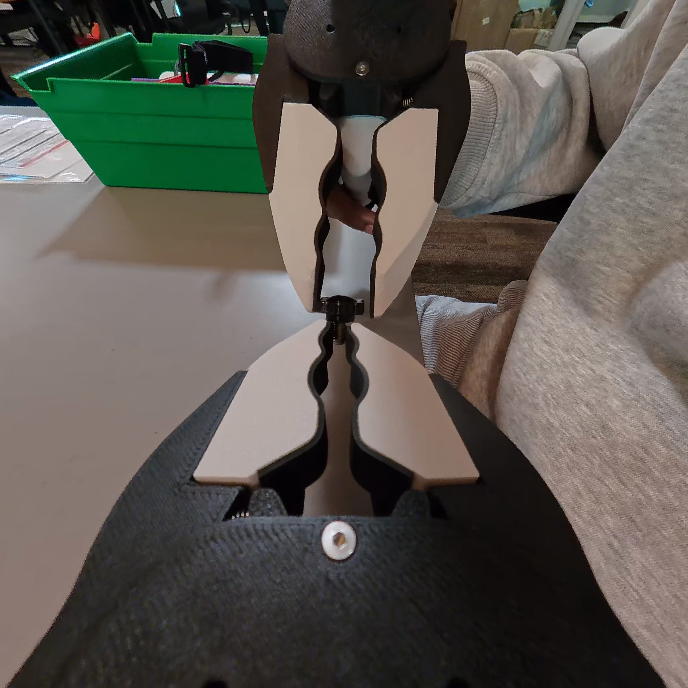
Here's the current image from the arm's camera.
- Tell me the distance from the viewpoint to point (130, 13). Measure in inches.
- Approx. 107.0 inches
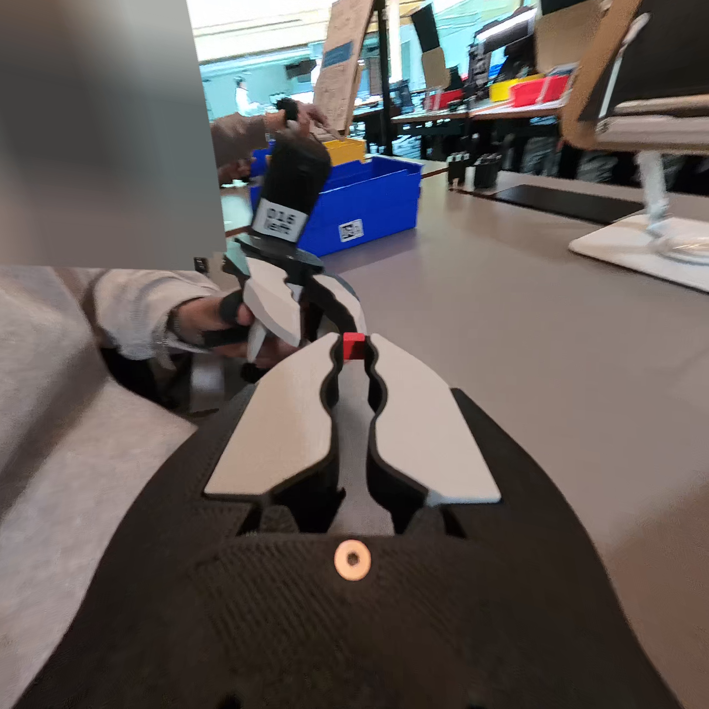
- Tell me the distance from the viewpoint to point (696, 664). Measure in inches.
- Approx. 5.1 inches
